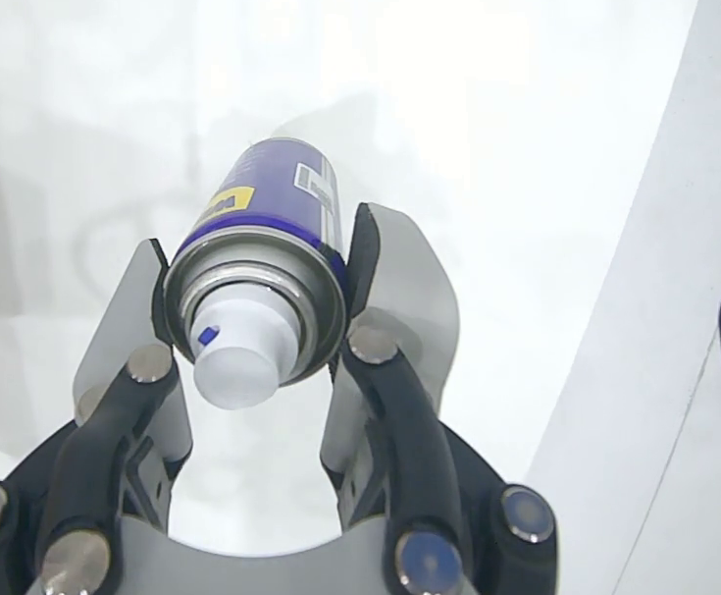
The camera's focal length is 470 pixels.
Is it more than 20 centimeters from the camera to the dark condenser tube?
The camera can't see the dark condenser tube from here.
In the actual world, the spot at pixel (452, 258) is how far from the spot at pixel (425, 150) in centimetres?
Just about 5.1 centimeters.
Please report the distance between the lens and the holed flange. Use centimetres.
This photo doesn't show any holed flange.
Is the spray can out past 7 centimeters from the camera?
Yes
